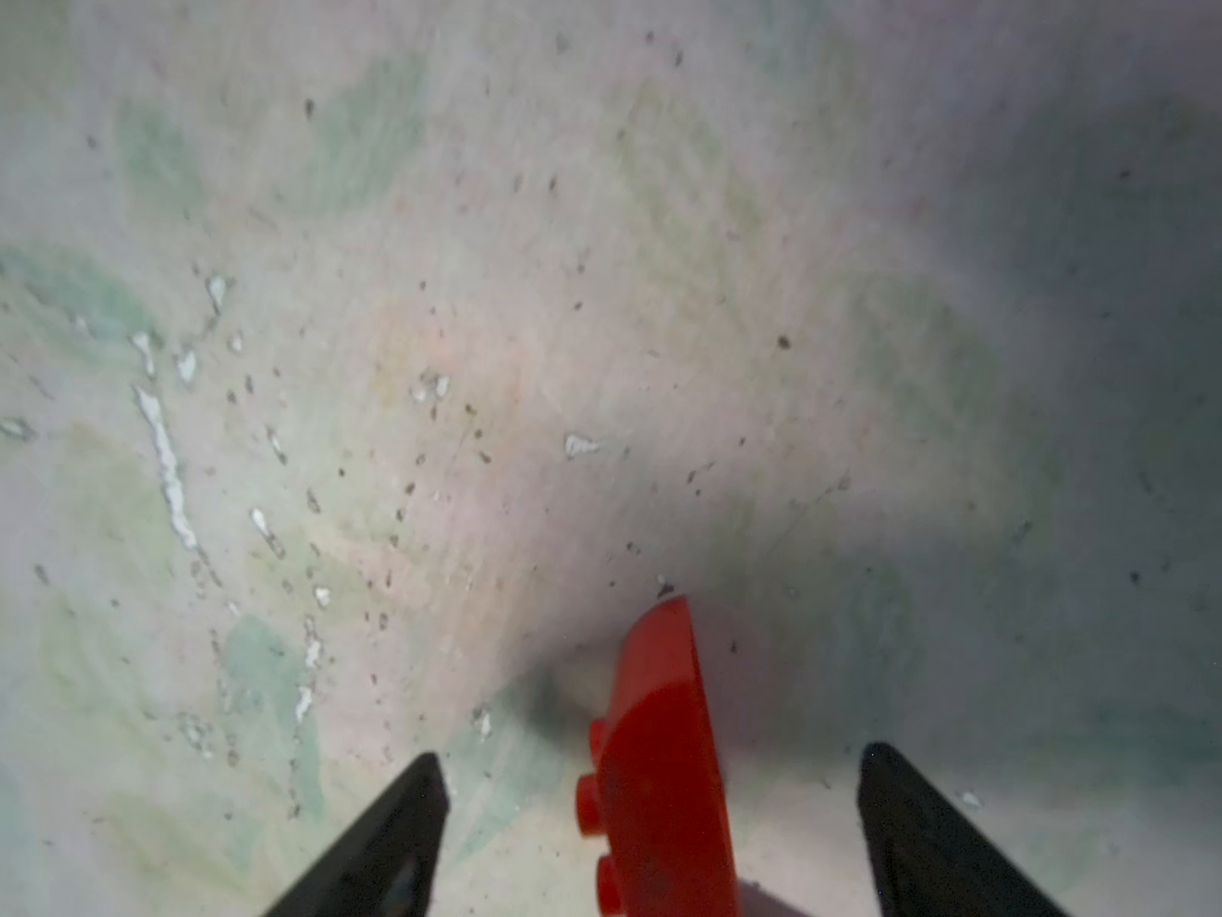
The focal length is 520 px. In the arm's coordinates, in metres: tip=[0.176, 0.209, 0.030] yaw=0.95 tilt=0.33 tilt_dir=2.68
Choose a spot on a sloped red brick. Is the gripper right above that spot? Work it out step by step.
Sloped red brick: pixel (661, 793)
Going straight down, the gripper lands at: (643, 767)
Gap right in the picture ≈ 0.003 m
Gap up in the picture ≈ 0.004 m
Picture right, in the arm's axes = (cos(yaw), sin(yaw)) = (cos(0.95), sin(0.95)) = (0.582, 0.813)
Picture up, in the arm's axes = (-sin(yaw), cos(yaw)) = (-0.813, 0.582)
Move = gap right * picture right + gap up * picture up = 0.003 * (0.582, 0.813) + 0.004 * (-0.813, 0.582) = (-0.002, 0.005) m
Target = tip + move = (0.176, 0.209) + (-0.002, 0.005) = (0.174, 0.214) m
Length of the move = sqrt((-0.002)^2 + 0.005^2) = 0.005 m
Lined up (within 0.02 m)? 0.005 < 0.02, so yes
